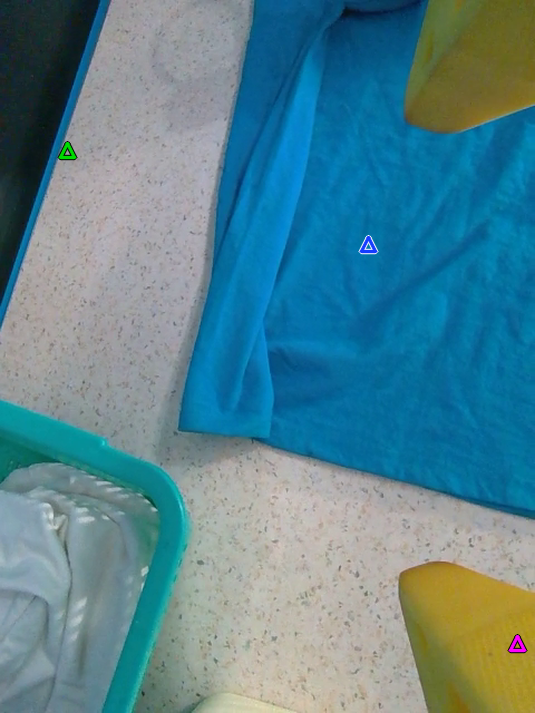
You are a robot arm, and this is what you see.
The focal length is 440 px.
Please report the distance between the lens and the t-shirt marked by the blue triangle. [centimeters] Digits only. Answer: 34.0
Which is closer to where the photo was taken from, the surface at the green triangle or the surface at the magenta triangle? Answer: surface at the magenta triangle
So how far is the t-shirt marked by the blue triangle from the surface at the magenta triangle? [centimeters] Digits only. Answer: 30.3
